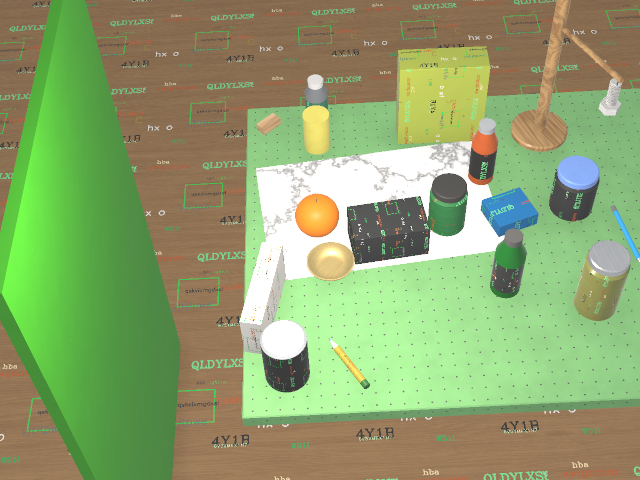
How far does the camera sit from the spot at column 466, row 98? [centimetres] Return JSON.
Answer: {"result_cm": 184}
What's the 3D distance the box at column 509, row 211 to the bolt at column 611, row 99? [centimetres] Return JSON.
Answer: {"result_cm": 27}
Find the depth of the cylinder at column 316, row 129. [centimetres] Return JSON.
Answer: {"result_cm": 187}
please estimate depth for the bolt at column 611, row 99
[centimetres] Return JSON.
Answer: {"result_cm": 165}
